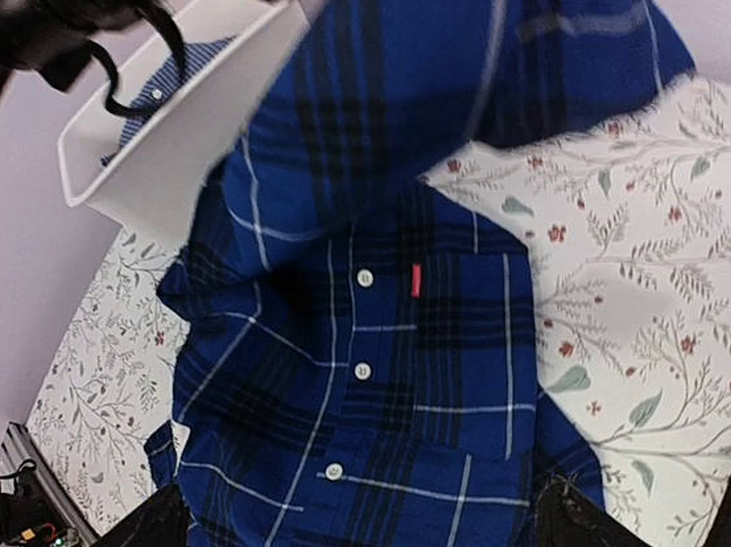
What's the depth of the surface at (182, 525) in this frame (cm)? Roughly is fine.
About 9 centimetres

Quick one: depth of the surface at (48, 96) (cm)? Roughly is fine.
About 52 centimetres

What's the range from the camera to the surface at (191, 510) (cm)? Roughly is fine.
About 30 centimetres

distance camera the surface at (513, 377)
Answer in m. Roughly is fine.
About 0.29 metres

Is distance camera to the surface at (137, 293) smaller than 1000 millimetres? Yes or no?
Yes

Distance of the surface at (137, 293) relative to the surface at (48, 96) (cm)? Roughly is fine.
About 34 centimetres

